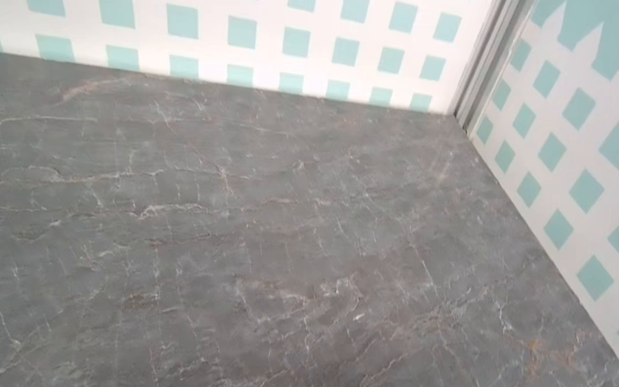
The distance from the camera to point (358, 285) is twenty-six centimetres.
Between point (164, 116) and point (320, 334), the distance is twenty-four centimetres.
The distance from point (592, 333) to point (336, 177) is twenty-four centimetres.
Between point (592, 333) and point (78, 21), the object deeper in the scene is point (78, 21).
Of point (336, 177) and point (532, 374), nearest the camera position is point (532, 374).
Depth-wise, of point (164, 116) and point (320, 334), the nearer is point (320, 334).
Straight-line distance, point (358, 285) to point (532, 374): thirteen centimetres.
